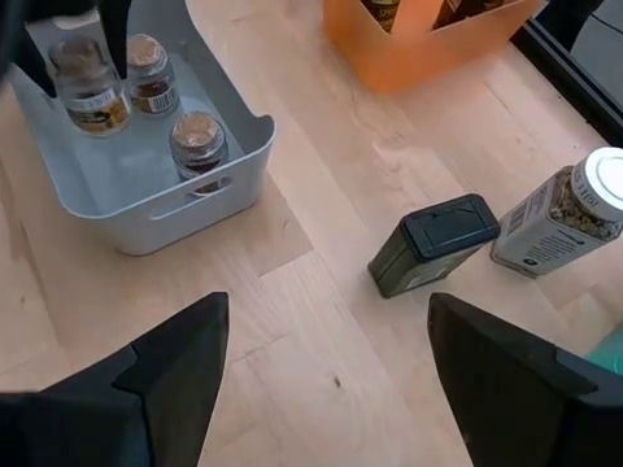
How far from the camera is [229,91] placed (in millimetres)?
320

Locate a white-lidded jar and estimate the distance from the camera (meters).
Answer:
(573, 206), 0.262 meters

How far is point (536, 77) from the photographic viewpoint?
16.86 inches

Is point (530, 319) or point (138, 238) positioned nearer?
point (138, 238)

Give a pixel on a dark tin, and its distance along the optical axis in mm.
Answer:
[432, 243], 245 mm

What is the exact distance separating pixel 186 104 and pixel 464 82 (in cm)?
26.4

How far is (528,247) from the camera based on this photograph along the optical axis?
11.91 inches

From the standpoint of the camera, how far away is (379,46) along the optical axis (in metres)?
0.35

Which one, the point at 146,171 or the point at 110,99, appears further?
the point at 146,171

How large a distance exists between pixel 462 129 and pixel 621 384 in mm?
358

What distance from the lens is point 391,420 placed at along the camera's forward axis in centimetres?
28.0

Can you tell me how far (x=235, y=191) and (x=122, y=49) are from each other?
11.0 cm

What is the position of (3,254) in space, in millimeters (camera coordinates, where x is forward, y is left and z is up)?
(290, 223, -16)

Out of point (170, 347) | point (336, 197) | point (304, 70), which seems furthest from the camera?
point (304, 70)

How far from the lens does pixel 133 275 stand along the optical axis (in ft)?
0.97

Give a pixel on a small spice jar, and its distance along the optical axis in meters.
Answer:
(85, 88), 0.248 meters

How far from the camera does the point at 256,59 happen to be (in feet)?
1.30

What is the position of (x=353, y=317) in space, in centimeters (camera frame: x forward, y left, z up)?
(30.5, -3.0, -6.1)

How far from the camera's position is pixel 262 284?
0.31m

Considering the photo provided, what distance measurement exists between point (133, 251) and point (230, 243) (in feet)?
0.23
